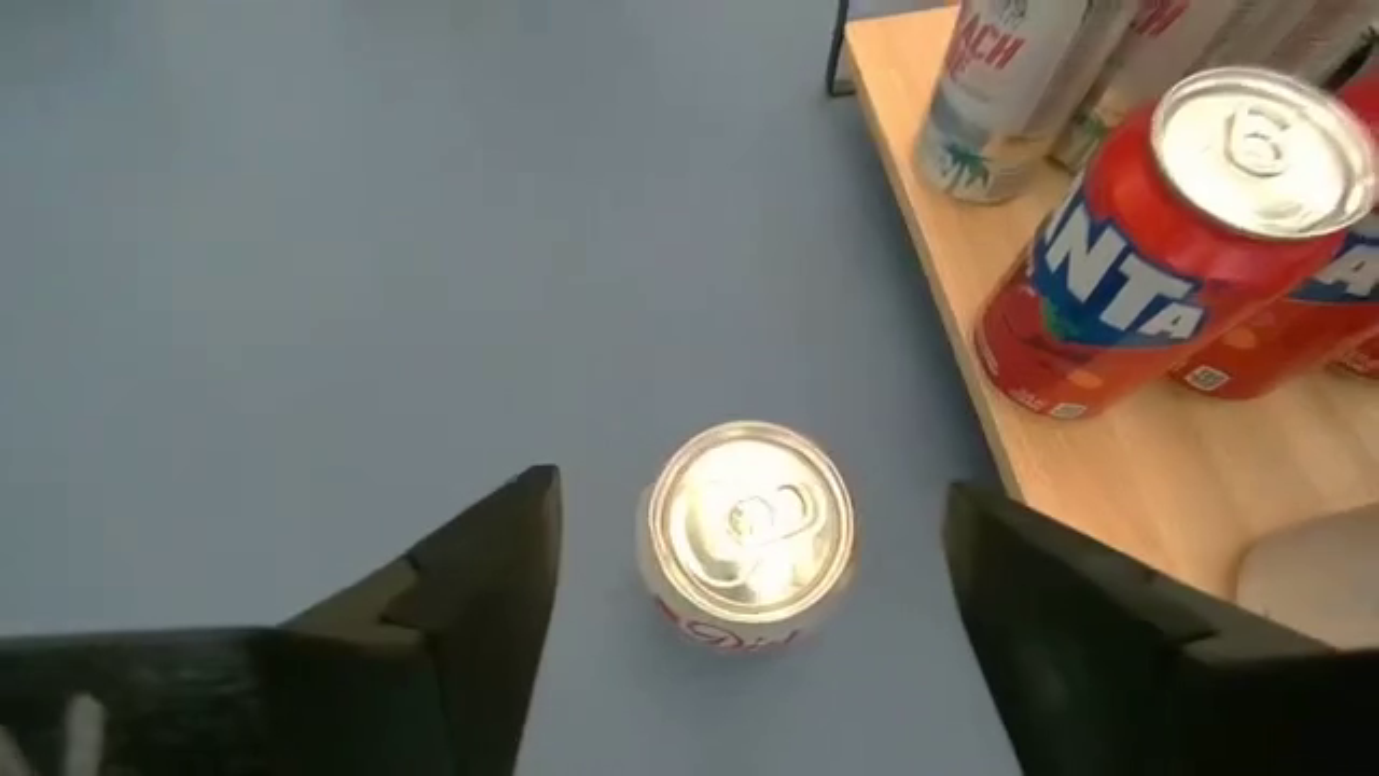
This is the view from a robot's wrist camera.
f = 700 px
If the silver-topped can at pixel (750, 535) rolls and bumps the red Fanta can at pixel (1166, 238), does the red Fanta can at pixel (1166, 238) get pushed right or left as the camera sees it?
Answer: Right.
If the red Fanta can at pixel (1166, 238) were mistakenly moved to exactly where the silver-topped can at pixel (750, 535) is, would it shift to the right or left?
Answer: Left.
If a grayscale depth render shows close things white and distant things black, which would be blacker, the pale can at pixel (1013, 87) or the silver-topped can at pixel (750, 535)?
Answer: The pale can.
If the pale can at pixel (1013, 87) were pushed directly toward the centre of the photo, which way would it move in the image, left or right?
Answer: Left.
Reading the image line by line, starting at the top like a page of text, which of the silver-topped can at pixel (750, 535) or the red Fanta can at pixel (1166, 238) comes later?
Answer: The silver-topped can.
